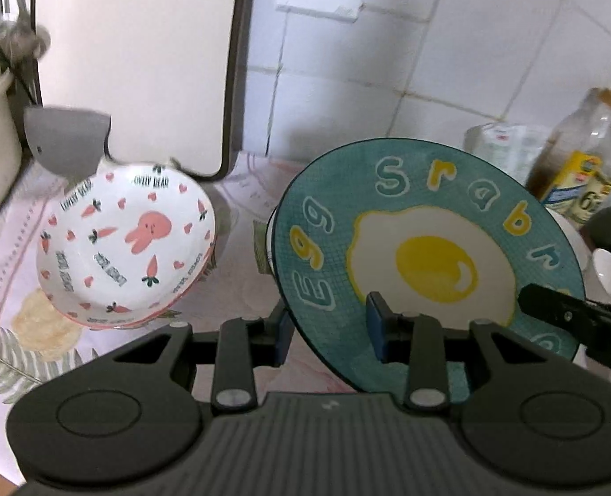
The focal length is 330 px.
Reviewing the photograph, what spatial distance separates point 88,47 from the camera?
0.26 m

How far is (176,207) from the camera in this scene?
0.35 metres

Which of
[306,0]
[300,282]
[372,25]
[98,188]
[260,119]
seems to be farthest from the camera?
[260,119]

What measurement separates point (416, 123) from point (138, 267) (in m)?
0.37

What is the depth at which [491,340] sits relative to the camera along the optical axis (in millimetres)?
83

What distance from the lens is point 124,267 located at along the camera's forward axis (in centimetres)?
30.5

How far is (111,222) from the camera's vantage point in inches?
13.06

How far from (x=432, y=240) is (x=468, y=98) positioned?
27.2 cm

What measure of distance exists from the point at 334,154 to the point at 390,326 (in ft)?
0.43

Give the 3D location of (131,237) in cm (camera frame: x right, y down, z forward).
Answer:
(-19.0, -0.9, 32.7)

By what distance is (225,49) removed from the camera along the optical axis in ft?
0.93

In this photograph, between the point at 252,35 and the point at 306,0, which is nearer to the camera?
the point at 306,0

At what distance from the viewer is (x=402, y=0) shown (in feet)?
0.87

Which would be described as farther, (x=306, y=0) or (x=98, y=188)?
(x=98, y=188)

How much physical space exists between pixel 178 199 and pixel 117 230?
80 mm

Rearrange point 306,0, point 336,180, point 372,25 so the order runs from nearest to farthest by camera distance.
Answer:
point 336,180 < point 306,0 < point 372,25

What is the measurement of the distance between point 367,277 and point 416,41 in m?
0.29

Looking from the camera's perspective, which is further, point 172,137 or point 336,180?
point 172,137

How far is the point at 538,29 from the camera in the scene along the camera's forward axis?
258mm

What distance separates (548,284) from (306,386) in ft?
0.68

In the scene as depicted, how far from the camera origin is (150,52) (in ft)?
0.91

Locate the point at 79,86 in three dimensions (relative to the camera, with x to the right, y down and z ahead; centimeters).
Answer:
(-27.8, -18.6, 29.4)

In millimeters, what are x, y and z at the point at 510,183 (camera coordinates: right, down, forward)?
(152, -46, 209)
